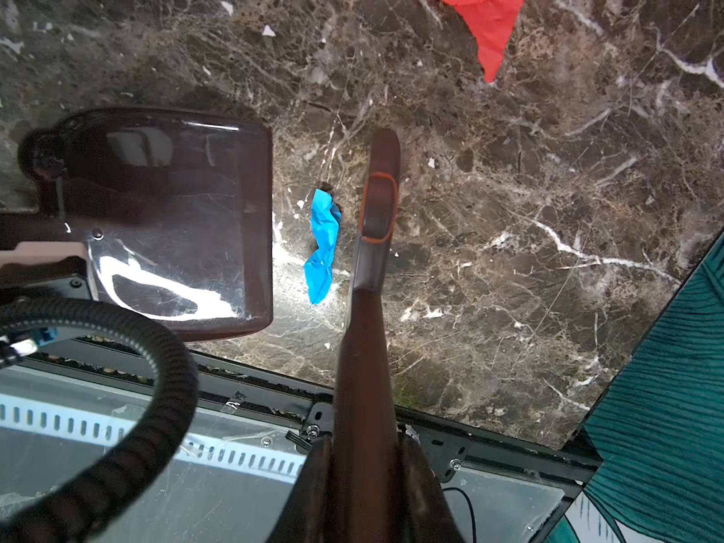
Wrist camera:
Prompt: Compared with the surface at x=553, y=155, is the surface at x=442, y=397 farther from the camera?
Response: Yes.

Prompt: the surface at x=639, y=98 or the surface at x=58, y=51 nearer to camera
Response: The surface at x=58, y=51.

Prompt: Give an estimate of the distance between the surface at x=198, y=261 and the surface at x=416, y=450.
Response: 9.1 inches.

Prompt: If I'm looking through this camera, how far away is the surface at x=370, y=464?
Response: 3.1 inches.

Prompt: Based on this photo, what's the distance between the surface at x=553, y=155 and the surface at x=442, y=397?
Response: 9.9 inches.

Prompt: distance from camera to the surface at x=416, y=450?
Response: 3.4 inches.

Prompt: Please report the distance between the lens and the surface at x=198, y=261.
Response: 9.9 inches.

